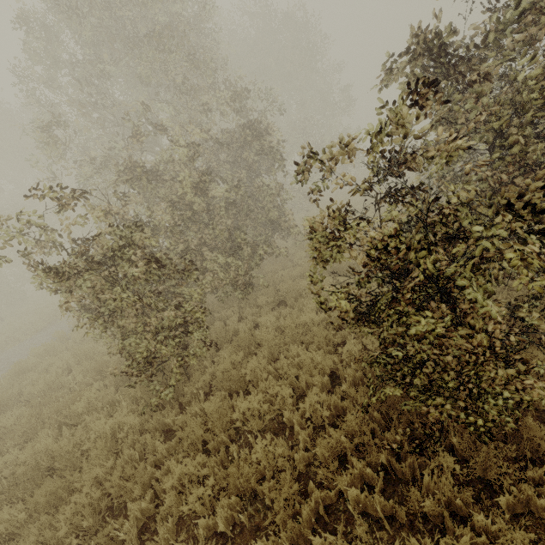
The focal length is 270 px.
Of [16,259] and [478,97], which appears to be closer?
[478,97]

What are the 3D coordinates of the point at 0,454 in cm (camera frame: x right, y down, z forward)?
(-591, 396, 595)

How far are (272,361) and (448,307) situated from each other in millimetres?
4757

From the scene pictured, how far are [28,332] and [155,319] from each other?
1235 centimetres

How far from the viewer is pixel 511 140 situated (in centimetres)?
313

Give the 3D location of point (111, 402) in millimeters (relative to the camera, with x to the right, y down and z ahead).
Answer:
(-3638, 2925, 6185)

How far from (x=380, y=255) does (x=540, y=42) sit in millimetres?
3217

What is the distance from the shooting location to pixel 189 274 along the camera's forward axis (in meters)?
5.53

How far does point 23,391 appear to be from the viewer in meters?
8.14

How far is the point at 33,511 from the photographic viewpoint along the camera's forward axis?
430cm

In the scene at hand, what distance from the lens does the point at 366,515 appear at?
3213mm

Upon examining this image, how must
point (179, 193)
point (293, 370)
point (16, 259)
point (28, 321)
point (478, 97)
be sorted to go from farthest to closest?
point (16, 259), point (28, 321), point (179, 193), point (293, 370), point (478, 97)

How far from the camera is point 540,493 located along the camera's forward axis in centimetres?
285

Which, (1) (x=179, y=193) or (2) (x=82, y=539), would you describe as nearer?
(2) (x=82, y=539)

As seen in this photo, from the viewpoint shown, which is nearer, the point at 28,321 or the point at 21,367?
the point at 21,367

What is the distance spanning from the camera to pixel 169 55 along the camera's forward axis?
814 centimetres

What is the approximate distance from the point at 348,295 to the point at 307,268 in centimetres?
619

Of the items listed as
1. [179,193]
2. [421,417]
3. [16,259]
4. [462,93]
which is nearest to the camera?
[462,93]

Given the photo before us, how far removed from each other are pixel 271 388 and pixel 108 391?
4434 mm

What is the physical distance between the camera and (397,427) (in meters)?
3.79

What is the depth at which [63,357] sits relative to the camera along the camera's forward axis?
9.04 metres

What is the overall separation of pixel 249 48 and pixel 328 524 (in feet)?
84.3
